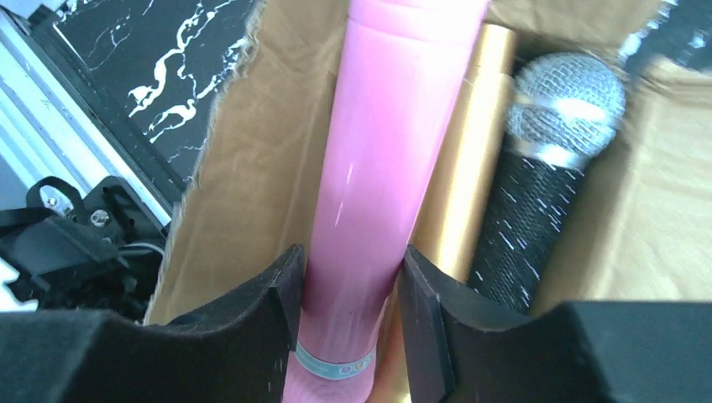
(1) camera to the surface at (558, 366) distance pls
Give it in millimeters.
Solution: About 39 millimeters.
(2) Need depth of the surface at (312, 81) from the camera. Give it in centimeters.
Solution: About 16.7 centimeters.
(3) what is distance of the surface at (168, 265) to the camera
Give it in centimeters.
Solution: About 12.6 centimeters.
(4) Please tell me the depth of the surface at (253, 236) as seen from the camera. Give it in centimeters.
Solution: About 15.1 centimeters.
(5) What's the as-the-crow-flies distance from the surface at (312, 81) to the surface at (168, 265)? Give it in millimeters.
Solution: About 99 millimeters.
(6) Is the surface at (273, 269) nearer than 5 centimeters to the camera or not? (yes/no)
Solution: No.
